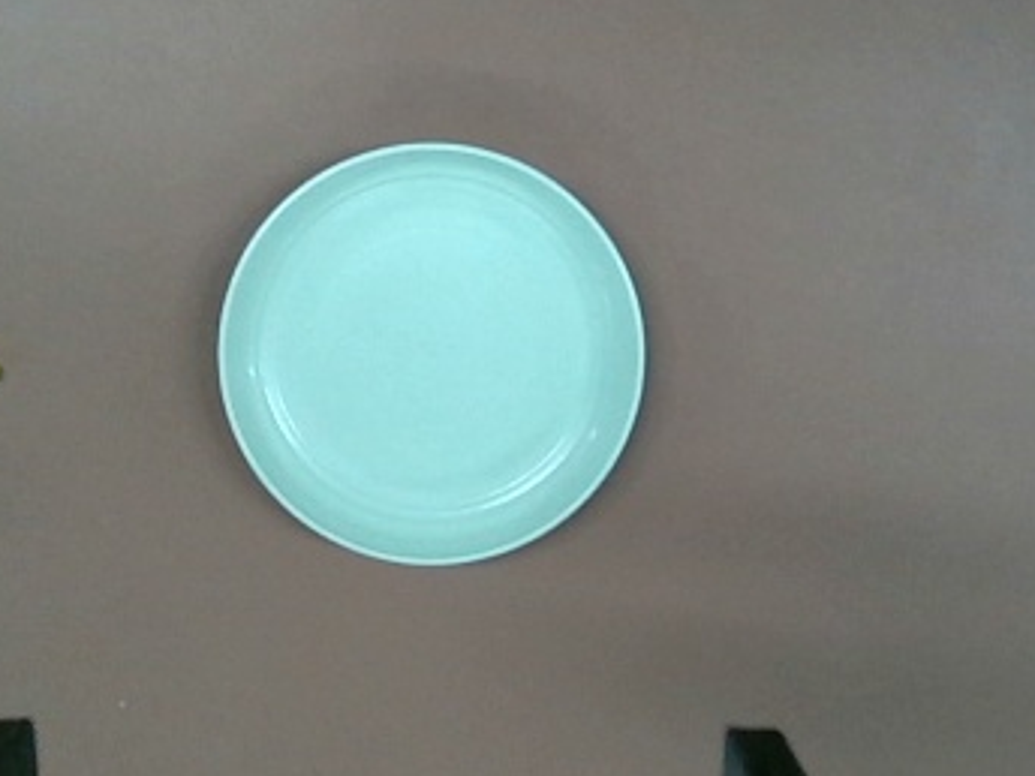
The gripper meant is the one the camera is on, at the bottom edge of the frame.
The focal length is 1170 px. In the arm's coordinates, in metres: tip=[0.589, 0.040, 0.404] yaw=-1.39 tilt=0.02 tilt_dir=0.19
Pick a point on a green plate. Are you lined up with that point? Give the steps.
Green plate: pixel (428, 359)
Spot straight below the gripper: (438, 375)
Offset right in the picture ≈ -0.005 m
Offset up in the picture ≈ 0.008 m
Picture right, in the arm's axes = (cos(yaw), sin(yaw)) = (cos(-1.39), sin(-1.39)) = (0.180, -0.984)
Picture up, in the arm's axes = (-sin(yaw), cos(yaw)) = (0.984, 0.180)
Move = offset right · picture right + offset up · picture up = -0.005 · (0.180, -0.984) + 0.008 · (0.984, 0.180) = (0.007, 0.006) m
Goal = tip + move = (0.589, 0.040) + (0.007, 0.006) = (0.596, 0.046) m
Length of the move = √(0.007² + 0.006²) = 0.009 m
Lined up (within 0.02 m)? 0.009 < 0.02, so yes
